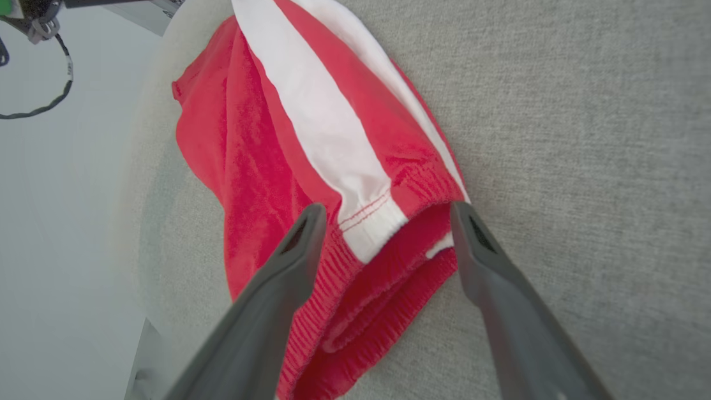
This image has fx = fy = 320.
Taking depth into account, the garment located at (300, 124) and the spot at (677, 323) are 17 centimetres apart.
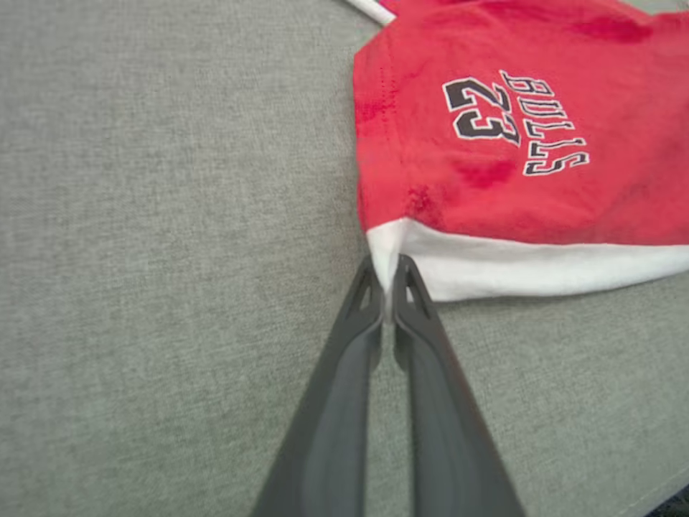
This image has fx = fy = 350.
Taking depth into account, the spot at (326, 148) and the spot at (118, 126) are 8 centimetres apart.
